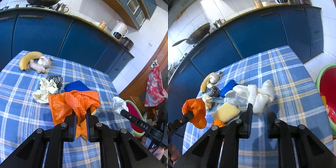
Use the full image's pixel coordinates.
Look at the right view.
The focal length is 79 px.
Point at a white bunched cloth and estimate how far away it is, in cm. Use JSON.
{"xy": [258, 93], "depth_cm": 12.3}
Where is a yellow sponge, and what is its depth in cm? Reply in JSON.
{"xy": [226, 113], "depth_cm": 18.3}
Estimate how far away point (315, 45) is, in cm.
77.9
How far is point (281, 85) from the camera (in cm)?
20.0
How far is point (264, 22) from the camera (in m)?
0.483
